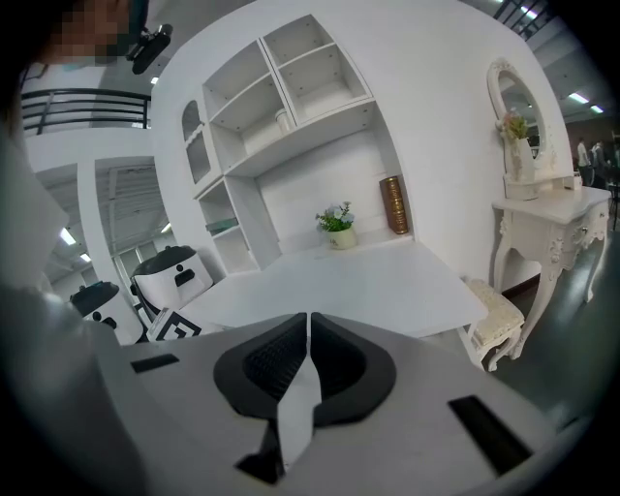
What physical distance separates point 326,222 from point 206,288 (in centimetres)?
105.0

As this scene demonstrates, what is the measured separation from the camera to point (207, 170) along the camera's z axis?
597 millimetres

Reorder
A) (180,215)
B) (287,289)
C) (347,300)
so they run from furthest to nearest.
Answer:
(180,215) > (287,289) > (347,300)

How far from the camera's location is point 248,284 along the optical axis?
59.5 cm

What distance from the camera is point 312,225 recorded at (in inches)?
31.36

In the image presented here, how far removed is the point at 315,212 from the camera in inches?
30.37

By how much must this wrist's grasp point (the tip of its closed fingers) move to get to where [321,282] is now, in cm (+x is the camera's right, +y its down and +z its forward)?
(3.7, 6.4, 32.7)

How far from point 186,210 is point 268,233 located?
99.0cm

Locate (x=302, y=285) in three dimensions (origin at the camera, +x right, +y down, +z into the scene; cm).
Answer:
(-2.6, 13.1, 45.2)

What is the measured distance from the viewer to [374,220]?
685 millimetres

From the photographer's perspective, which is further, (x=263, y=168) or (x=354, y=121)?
(x=263, y=168)

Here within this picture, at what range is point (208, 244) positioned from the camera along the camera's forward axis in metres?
1.12

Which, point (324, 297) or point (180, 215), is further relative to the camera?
point (180, 215)

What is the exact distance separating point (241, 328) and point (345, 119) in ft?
2.15

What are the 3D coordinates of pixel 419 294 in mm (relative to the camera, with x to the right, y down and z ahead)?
(220, 102, 248)

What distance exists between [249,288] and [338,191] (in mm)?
604

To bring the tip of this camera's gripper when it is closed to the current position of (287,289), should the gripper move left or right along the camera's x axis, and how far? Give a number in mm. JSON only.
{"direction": "left", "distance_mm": 70}

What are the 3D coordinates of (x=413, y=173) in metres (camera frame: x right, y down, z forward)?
(0.466, -0.320, 0.553)

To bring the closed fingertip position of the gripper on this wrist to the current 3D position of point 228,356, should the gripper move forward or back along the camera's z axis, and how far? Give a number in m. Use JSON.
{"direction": "back", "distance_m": 0.058}

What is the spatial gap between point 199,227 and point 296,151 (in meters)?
1.07

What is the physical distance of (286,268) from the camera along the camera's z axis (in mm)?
639

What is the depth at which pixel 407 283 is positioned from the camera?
0.29 metres

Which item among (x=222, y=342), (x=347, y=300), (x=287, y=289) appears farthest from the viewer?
(x=287, y=289)

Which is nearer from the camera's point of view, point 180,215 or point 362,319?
point 362,319

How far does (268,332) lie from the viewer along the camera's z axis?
73 mm

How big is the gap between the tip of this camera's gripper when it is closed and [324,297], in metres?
0.27

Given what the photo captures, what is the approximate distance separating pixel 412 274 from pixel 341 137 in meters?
0.67
